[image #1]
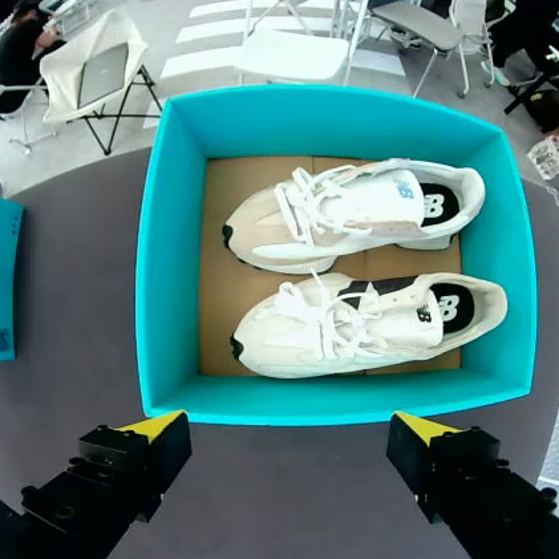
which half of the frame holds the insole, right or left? right
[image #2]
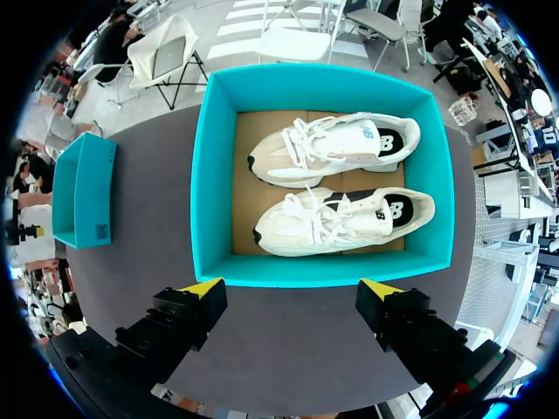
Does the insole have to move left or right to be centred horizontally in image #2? left
